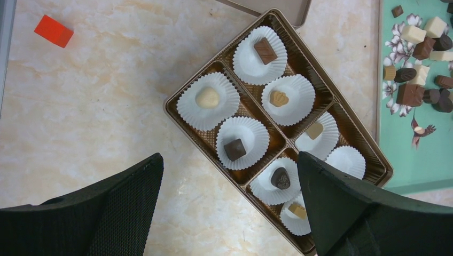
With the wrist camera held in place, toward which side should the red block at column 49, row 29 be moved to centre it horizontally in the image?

right

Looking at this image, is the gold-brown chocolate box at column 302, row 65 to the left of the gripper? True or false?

false

